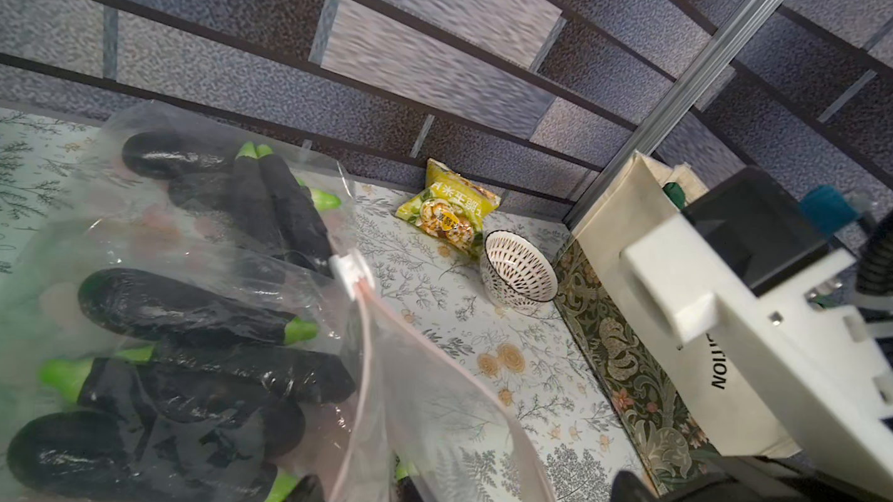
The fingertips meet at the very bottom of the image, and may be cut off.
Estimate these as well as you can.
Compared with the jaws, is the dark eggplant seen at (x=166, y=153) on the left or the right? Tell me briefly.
Left for the dark eggplant seen at (x=166, y=153).
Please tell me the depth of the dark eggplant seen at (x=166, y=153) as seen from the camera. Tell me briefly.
Close to 386 millimetres.
